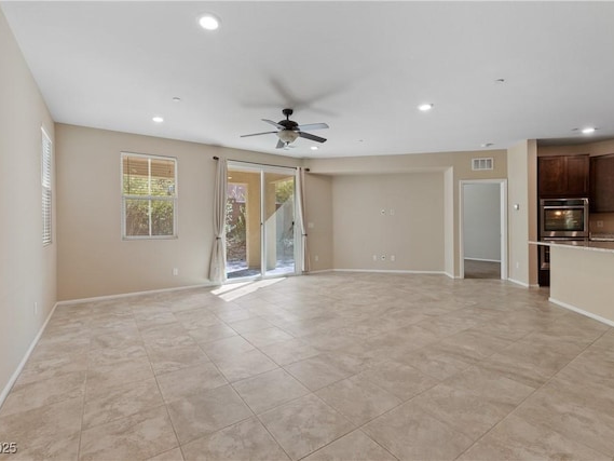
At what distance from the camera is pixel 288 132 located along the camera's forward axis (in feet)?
12.8

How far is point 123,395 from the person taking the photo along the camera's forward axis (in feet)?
7.20

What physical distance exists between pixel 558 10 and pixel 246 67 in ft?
8.40

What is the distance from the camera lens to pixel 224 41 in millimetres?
2535

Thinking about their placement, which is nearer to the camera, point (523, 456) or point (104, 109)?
point (523, 456)

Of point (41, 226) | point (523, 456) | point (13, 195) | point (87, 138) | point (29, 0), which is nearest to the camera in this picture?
point (523, 456)

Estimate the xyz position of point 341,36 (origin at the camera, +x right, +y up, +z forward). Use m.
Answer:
(0.29, 1.62, 2.48)

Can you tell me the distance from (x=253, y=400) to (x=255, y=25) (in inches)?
112

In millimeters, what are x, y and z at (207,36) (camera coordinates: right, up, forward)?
(-831, 1622, 2466)

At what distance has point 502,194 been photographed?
21.7ft

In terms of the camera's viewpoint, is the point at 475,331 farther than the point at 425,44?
Yes

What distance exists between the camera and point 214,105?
391 cm

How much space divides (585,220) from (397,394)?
597cm

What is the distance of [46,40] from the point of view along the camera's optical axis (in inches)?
98.5

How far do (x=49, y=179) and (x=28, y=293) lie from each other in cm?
191

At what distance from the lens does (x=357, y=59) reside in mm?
2847

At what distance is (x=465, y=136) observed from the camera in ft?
18.1

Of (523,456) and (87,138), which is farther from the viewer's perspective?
(87,138)

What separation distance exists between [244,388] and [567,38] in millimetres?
3923

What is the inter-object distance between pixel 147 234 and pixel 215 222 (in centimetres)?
125

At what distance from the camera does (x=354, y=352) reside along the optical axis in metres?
2.92

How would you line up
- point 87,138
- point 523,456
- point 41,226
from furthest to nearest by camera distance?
point 87,138
point 41,226
point 523,456

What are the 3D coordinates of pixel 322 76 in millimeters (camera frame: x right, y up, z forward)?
(157, 1629, 3143)
